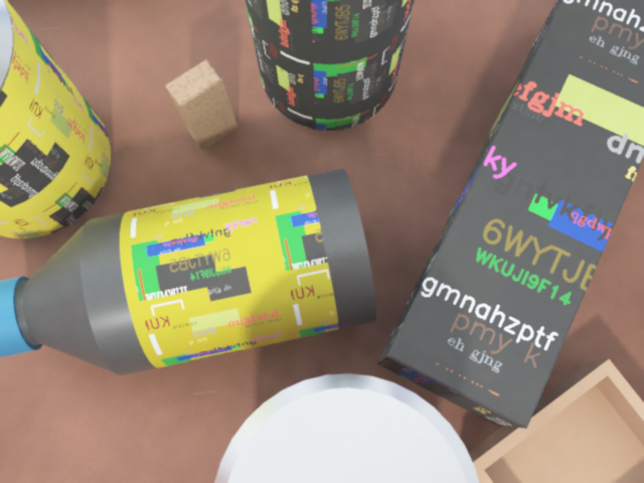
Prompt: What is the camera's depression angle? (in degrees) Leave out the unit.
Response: 77

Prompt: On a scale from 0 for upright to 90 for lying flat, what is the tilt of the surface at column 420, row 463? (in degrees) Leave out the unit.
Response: 90

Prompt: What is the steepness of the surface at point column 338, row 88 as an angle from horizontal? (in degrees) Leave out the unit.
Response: 90

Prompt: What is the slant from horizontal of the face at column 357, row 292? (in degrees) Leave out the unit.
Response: 44

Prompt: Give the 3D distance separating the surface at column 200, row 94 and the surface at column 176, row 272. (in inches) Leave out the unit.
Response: 3

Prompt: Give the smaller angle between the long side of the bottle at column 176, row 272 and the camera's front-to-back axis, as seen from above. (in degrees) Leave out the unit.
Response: 80

